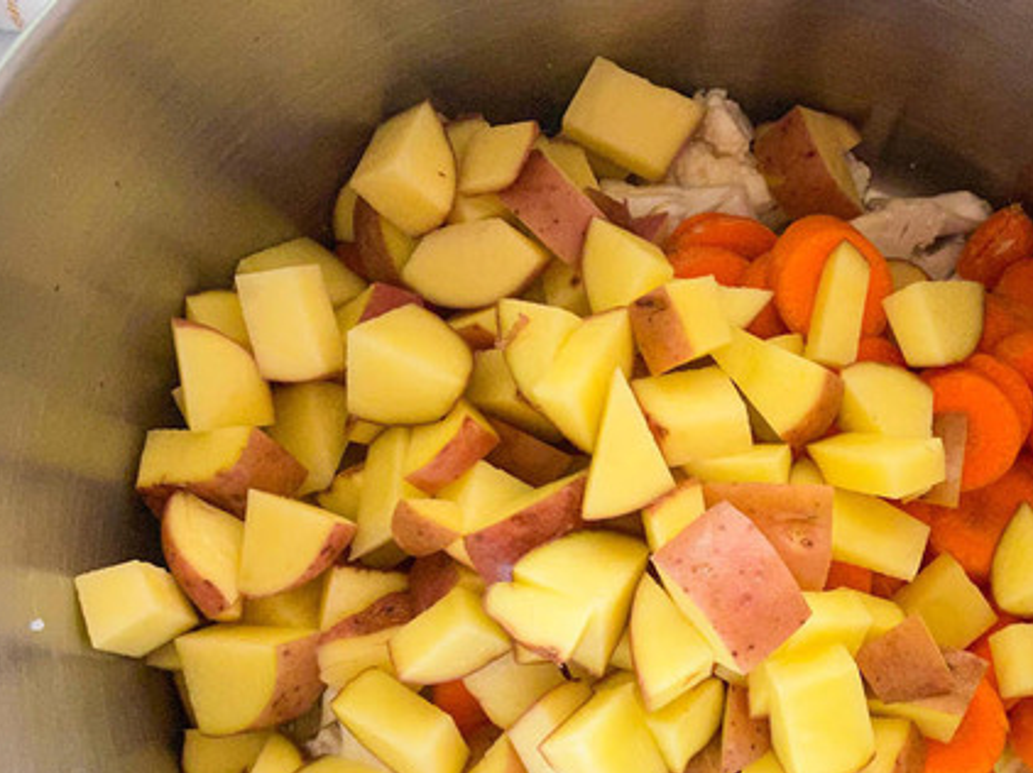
1. Report the depth value at the spot at pixel x=40, y=749. Reply in plain English.
The spot at pixel x=40, y=749 has a depth from the camera of 11.3 inches.
2. The cubed potato at x=214, y=466 to the spot at pixel x=157, y=42, how far? Reply in plain English.
The estimated distance from the spot at pixel x=157, y=42 to the cubed potato at x=214, y=466 is 2.6 inches.
3. Taking depth into account, what's the distance between the spot at pixel x=40, y=749 and the spot at pixel x=784, y=287? Reply in plain English.
The vector from the spot at pixel x=40, y=749 to the spot at pixel x=784, y=287 has a length of 5.7 inches.
